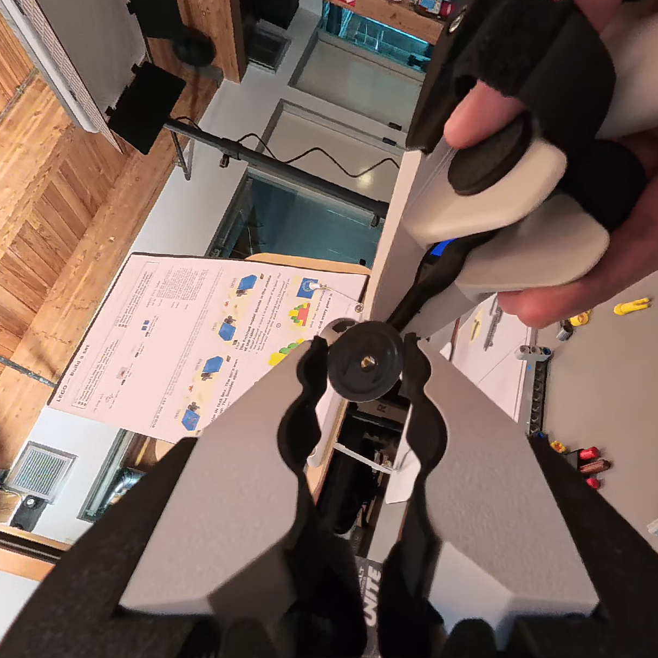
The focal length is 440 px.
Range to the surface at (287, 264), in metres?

About 0.656 metres.

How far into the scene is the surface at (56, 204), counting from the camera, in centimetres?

I'd say 399.2 centimetres.

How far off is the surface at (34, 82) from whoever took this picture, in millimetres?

3471 millimetres, roughly.

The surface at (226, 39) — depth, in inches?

198.6 inches from the camera.

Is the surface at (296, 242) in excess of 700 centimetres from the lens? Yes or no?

no

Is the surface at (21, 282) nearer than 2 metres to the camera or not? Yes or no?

no

